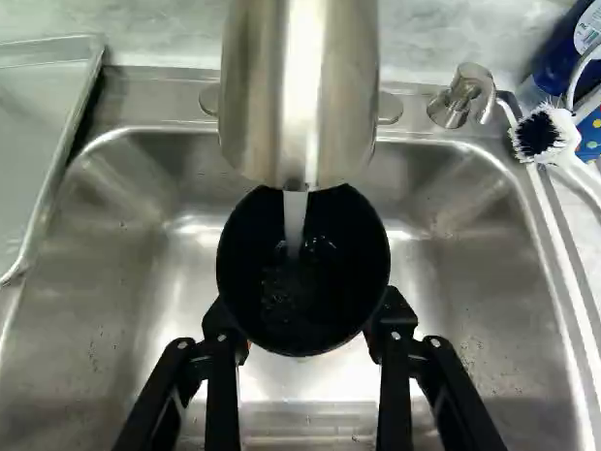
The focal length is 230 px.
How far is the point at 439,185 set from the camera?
1.140ft

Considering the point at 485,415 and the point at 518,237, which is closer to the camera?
the point at 485,415

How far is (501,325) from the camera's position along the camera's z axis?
28.3 cm

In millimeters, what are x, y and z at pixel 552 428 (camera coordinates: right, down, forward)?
(258, 208, 209)

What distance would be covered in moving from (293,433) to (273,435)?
0.090 feet

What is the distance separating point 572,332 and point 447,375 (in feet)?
0.809

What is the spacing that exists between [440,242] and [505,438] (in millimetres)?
269

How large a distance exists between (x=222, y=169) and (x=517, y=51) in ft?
1.452

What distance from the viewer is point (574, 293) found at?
22.9 cm

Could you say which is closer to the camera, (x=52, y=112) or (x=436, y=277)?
(x=52, y=112)

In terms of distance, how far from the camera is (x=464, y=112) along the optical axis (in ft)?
0.957

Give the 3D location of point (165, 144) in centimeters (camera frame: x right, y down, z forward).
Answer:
(-17.4, -10.5, 30.9)

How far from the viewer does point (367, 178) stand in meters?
0.358

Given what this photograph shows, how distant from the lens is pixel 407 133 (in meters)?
0.300

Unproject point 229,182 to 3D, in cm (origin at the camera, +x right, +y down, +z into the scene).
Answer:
(-11.2, -6.7, 37.6)

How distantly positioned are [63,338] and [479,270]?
515mm

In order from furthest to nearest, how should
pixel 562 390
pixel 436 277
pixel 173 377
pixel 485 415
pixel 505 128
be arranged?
pixel 436 277 > pixel 505 128 > pixel 562 390 > pixel 173 377 > pixel 485 415

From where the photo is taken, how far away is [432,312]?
0.380 meters

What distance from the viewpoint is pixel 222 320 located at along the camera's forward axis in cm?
12.3

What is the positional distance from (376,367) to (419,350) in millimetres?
300

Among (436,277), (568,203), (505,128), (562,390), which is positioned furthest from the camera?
(436,277)

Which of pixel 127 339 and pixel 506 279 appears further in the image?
pixel 127 339

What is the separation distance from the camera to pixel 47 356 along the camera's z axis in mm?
225
